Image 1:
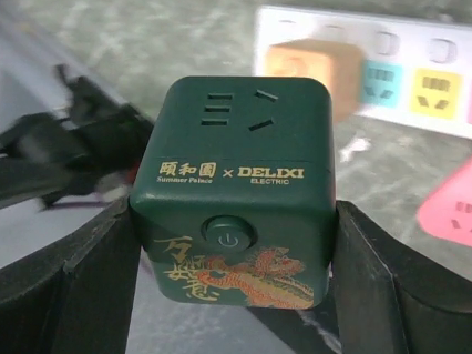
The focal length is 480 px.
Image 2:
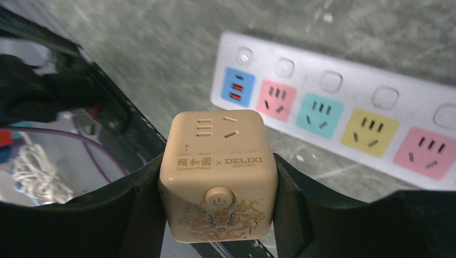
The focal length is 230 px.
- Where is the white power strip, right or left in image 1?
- right
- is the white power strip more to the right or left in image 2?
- right
